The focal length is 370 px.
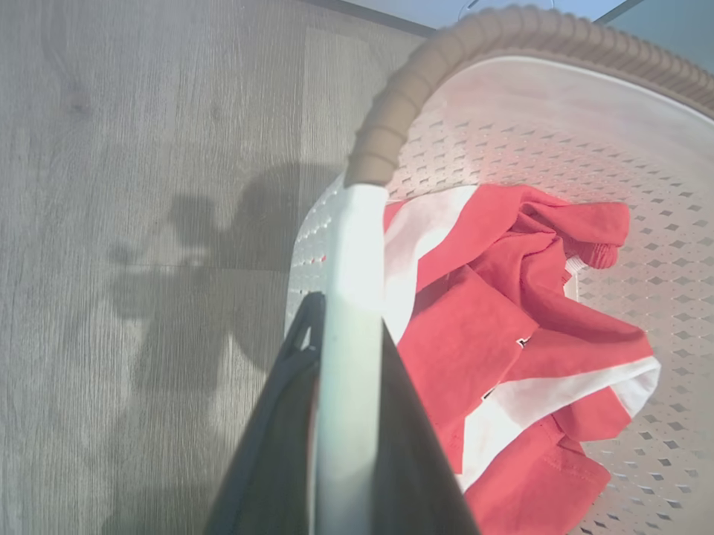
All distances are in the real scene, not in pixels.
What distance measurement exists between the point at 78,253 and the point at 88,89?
176mm

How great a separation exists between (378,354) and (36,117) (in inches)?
18.48

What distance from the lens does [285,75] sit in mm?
440

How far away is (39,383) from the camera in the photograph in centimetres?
34.8

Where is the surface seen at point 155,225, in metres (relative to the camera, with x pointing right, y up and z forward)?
(-0.218, 0.045, 0.388)

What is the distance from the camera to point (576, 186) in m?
0.229

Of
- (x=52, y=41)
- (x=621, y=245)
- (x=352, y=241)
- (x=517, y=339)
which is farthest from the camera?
(x=52, y=41)

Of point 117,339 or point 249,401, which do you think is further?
point 249,401

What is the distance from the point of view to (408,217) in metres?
0.203

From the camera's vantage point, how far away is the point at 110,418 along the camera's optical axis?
0.369m

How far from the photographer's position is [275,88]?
17.13 inches

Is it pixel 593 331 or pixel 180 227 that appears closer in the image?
pixel 593 331

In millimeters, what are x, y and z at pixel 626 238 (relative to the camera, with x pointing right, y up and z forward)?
(193, 21, 262)

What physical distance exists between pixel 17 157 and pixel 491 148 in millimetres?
446

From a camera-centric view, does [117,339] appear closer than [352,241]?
No

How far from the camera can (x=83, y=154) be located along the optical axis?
1.206 ft

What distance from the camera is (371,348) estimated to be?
73 millimetres

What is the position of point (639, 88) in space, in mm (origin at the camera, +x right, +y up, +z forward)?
(109, 69, 137)

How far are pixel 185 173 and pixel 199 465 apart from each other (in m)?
0.322

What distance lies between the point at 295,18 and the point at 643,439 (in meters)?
0.547

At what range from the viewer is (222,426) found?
0.408 metres

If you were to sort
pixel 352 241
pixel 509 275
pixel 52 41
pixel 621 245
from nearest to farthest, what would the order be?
pixel 352 241 → pixel 509 275 → pixel 621 245 → pixel 52 41

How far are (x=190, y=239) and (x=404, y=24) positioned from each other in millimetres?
394
